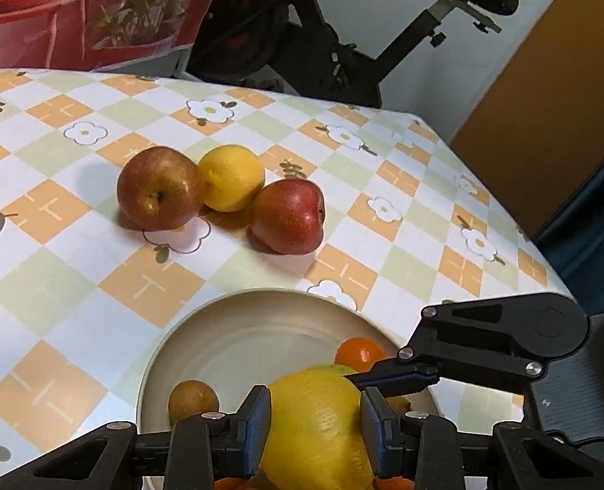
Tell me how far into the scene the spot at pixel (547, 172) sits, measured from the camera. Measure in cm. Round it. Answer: 90 cm or so.
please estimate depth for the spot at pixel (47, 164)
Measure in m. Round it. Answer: Depth: 0.32 m.
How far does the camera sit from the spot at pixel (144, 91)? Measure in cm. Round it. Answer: About 46 cm.
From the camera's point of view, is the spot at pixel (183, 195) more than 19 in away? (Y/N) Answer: N
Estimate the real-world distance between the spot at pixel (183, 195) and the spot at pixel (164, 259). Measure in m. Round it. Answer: It comes to 0.05 m.
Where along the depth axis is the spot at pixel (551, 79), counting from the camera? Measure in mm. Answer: It's 791 mm away.
